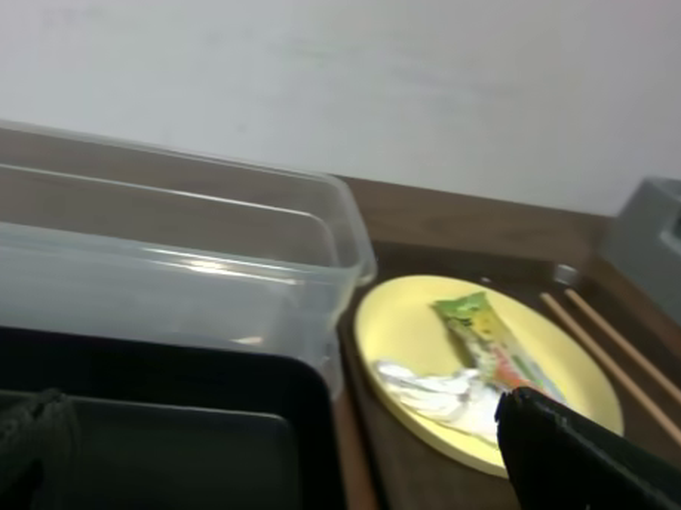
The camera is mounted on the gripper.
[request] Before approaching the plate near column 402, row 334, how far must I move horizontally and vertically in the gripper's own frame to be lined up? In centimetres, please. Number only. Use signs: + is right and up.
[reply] +9.0, -15.2
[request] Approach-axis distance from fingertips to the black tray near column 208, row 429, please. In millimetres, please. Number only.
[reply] 127
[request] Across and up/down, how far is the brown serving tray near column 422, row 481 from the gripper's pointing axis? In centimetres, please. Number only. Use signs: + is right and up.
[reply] +7.8, -16.7
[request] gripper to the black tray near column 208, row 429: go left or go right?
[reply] left
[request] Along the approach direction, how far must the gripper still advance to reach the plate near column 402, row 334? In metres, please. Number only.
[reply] 0.231
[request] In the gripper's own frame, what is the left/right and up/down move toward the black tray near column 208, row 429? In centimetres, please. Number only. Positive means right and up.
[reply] -4.3, -14.1
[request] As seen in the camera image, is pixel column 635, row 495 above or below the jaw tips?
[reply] below
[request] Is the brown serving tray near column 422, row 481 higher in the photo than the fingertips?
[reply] no
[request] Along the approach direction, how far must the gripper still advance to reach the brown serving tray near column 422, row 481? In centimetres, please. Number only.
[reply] 11.4
